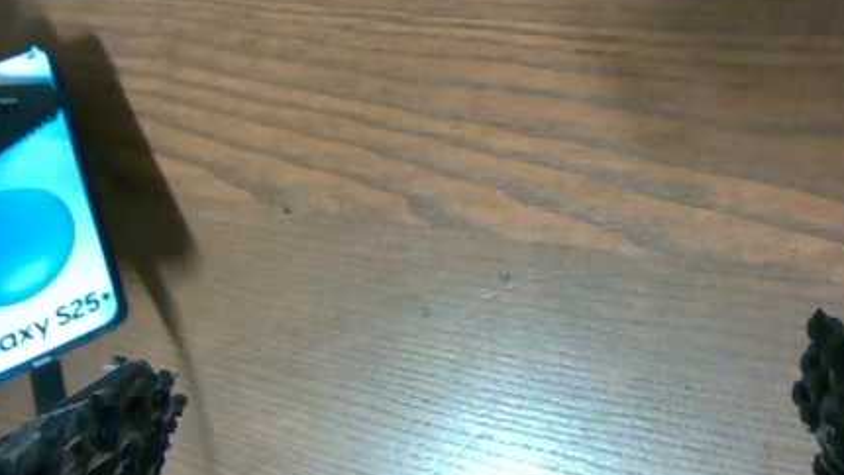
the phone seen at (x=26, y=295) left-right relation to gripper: left
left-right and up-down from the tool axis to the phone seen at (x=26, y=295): left by 7.4 inches, down by 3.7 inches
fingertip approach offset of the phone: 6.0 inches
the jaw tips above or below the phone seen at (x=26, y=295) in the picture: below
